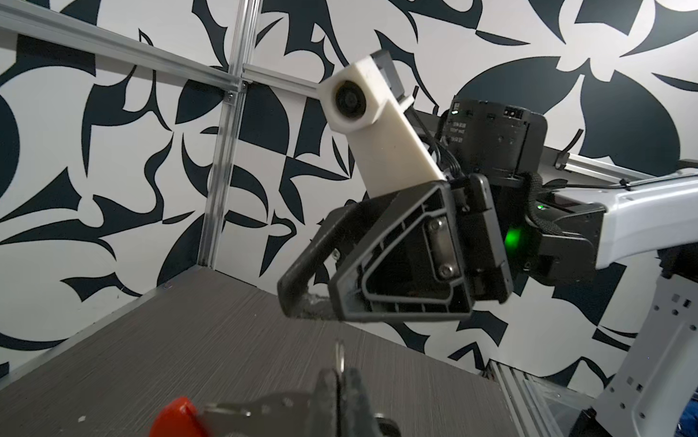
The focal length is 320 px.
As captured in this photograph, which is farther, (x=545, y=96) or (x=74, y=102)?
(x=545, y=96)

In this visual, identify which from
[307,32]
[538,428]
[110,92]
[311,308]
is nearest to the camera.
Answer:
[311,308]

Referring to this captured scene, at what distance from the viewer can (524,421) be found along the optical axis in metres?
0.613

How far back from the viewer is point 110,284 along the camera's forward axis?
21.93 inches

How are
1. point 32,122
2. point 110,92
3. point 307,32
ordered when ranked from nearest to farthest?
point 32,122
point 110,92
point 307,32

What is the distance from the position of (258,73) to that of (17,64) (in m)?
0.428

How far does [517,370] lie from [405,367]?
29.3 centimetres

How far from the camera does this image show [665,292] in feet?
1.258

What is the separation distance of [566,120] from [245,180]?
0.702 meters

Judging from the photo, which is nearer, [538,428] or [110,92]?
[110,92]

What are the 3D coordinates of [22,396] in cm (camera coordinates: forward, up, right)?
(38.2, -20.2, -39.8)

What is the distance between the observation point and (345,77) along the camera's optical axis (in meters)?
0.169

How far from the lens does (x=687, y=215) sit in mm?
291

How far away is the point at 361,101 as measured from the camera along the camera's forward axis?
0.174 meters

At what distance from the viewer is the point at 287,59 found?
70.4 centimetres

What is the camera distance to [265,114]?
2.424 ft

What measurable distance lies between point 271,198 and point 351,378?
723 mm

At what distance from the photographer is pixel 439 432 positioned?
0.533m

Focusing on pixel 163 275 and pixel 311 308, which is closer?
pixel 311 308

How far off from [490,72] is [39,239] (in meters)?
0.795

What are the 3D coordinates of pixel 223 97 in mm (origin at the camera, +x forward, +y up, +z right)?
(714, 261, -290)

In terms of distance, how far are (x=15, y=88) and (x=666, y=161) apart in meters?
1.019

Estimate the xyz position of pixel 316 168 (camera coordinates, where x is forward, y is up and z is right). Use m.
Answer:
(0.745, 0.112, -0.078)
